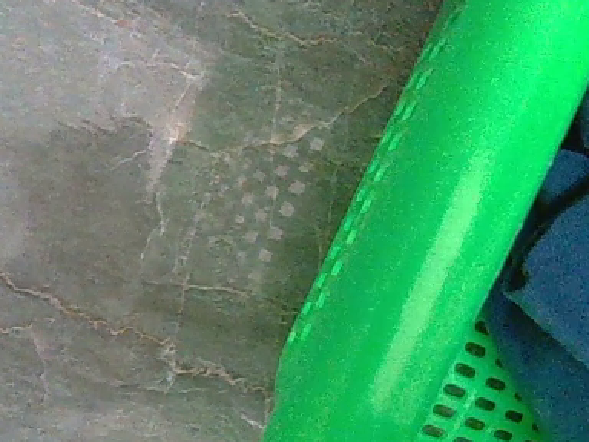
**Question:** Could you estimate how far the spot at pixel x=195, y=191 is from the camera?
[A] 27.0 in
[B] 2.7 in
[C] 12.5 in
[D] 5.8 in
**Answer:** D

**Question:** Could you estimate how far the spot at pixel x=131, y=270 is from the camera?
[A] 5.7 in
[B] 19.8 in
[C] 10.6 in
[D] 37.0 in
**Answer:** A

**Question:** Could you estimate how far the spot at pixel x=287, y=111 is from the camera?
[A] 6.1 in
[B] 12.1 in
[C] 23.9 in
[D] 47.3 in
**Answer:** A

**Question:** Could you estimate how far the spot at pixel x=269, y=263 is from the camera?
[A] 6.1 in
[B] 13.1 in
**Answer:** A

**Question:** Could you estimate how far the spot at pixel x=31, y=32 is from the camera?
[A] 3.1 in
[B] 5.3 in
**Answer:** B

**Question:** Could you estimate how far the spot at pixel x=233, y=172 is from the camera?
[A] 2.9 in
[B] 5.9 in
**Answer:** B

